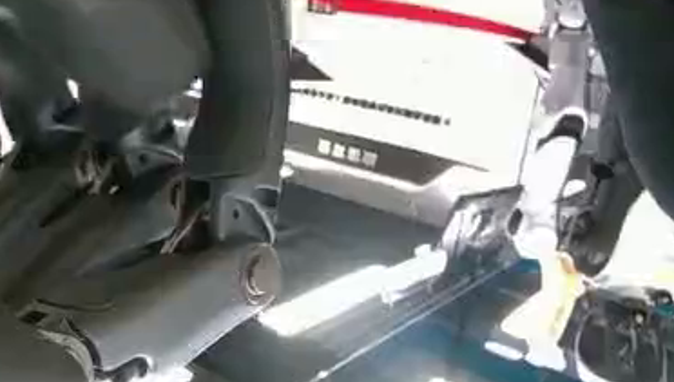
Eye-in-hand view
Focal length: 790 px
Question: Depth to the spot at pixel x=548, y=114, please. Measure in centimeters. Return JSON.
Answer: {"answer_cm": 203}

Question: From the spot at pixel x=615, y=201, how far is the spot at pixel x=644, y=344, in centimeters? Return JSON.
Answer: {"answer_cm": 40}

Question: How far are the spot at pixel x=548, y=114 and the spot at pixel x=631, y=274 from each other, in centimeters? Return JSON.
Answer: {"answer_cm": 42}

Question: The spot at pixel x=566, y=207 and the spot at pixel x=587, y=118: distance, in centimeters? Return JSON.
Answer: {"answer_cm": 22}

